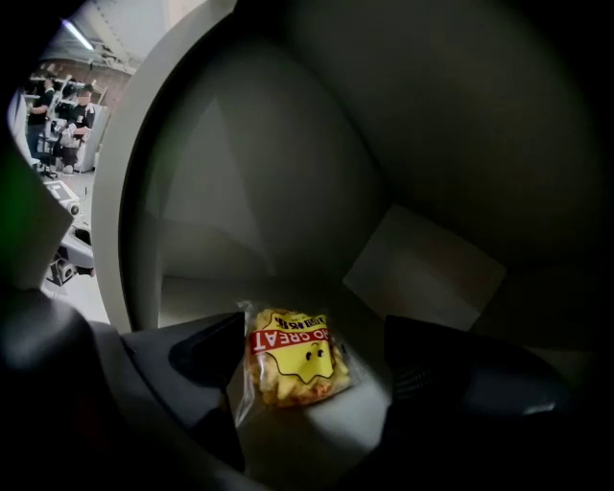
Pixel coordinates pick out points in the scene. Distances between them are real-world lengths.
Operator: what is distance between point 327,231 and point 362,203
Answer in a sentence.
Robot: My estimate is 8.3cm.
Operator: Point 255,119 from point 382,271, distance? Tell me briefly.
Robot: 34.4cm
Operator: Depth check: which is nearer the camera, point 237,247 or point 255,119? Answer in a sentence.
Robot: The nearer one is point 255,119.
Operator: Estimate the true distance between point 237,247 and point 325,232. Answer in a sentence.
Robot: My estimate is 13.1cm.
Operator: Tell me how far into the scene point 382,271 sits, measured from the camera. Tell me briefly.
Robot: 30.9cm from the camera.
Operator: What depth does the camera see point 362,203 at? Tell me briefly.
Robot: Close to 24.1cm.
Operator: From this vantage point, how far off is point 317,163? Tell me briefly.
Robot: 15.5cm from the camera.
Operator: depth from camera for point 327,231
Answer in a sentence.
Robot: Point 327,231 sits about 22.7cm away.
